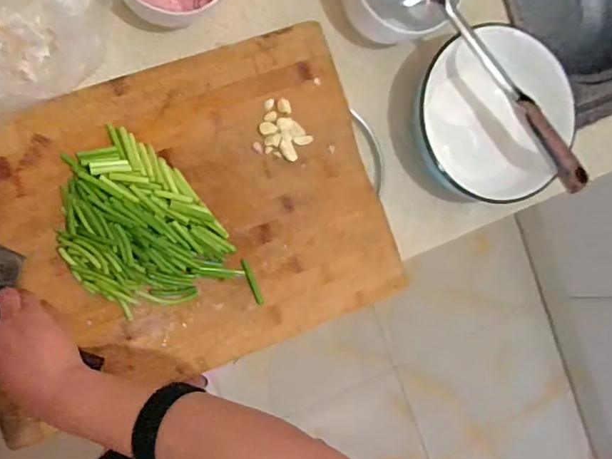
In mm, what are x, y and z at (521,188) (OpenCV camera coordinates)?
(239, -41, 686)

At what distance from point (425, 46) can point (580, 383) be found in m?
1.376

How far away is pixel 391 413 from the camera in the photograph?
4.698 feet

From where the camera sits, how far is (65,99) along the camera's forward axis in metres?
0.506

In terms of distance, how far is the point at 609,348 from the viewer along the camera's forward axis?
1.596 metres

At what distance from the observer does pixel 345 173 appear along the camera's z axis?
62.0cm

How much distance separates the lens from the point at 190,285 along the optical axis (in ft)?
1.718

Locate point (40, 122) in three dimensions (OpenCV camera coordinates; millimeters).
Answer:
(-264, -107, 492)

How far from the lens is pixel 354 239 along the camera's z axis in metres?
0.618

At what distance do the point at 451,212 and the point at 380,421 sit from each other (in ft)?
2.930

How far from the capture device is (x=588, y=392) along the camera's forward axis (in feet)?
5.476

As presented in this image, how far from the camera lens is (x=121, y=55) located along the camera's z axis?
552 millimetres

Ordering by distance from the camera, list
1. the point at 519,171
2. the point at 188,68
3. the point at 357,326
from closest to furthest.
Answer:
the point at 188,68 < the point at 519,171 < the point at 357,326

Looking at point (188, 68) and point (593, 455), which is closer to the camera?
point (188, 68)

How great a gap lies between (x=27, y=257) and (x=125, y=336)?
0.408 ft

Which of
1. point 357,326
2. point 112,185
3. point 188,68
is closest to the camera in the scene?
point 112,185

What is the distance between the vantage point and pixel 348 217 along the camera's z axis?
2.027ft

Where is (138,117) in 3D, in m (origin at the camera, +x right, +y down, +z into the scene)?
(-0.177, -0.115, 0.539)

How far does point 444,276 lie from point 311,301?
4.044ft

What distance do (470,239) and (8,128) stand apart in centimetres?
146.0

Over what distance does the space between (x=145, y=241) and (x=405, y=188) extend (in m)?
0.323

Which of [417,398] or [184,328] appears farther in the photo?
[417,398]
